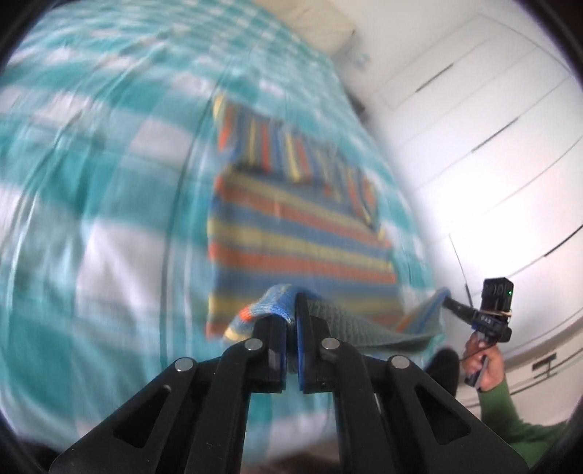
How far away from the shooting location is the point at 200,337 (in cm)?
17.0

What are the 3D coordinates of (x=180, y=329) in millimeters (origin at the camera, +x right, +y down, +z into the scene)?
(-90, 73, 163)

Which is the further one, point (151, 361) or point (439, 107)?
point (439, 107)

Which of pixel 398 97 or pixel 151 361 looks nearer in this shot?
pixel 151 361

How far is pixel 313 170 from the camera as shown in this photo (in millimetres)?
408

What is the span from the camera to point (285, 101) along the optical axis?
487mm

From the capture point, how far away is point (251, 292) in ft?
0.727

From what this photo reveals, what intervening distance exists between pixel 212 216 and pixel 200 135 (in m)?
0.133

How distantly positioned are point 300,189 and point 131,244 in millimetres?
262

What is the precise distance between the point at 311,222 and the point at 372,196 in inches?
10.95

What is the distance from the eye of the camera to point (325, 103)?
2.357 feet

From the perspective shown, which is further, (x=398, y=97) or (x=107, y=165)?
(x=398, y=97)

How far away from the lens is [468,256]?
0.994 meters

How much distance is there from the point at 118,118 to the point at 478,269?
151.2 cm

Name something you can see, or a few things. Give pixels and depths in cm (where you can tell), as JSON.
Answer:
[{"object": "striped knit garment", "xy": [291, 233], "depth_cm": 29.6}, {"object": "teal-and-white checked bedspread", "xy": [91, 182]}]

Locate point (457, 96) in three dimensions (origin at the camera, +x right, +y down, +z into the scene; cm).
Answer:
(124.9, -107.5, 105.3)

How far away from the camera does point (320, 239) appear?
329 mm

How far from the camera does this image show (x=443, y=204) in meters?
1.165
